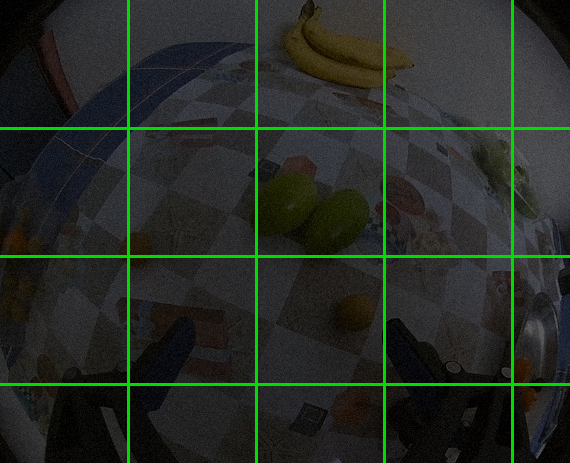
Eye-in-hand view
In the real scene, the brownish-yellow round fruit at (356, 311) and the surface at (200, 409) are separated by 5.1 in, point to point.
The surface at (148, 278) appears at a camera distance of 5.8 in.
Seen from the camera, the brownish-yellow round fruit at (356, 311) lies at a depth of 5.2 in.
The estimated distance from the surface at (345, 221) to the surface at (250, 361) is 4.5 in.
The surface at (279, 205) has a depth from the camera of 5.8 in.
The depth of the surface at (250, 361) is 5.2 in.
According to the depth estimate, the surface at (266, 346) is 5.4 in from the camera.
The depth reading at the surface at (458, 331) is 5.8 in.
